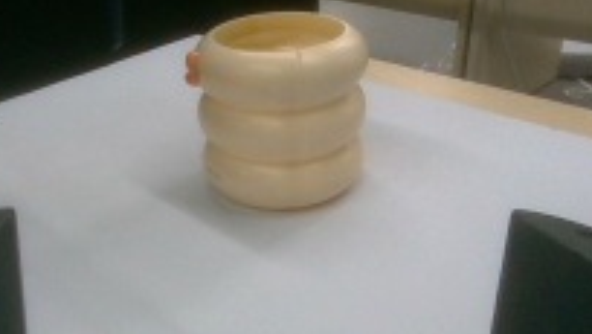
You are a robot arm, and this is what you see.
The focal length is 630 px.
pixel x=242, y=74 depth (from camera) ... 35 cm.
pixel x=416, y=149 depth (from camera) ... 46 cm.
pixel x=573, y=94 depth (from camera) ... 217 cm.
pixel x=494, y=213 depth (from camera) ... 39 cm.
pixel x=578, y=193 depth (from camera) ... 41 cm.
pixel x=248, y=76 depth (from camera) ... 35 cm.
